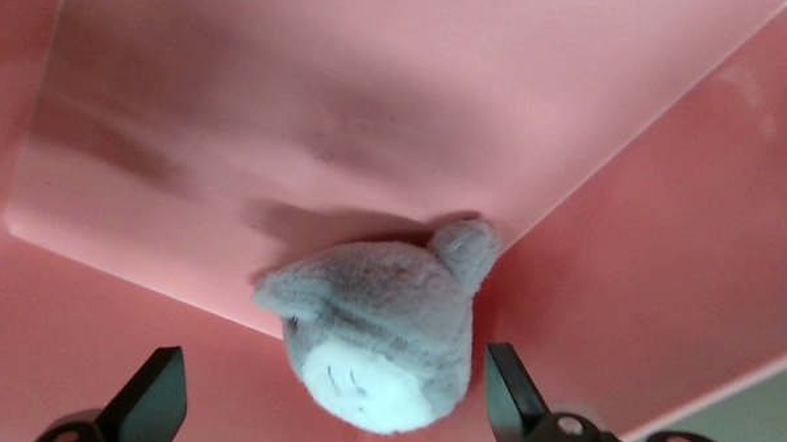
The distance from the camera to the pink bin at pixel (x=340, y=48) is 18.9 centimetres.
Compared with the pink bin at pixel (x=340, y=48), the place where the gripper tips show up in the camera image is lower.
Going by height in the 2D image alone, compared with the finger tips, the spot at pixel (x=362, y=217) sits higher.
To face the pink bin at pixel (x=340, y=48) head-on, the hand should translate 0.1 centimetres right and 10.1 centimetres up.
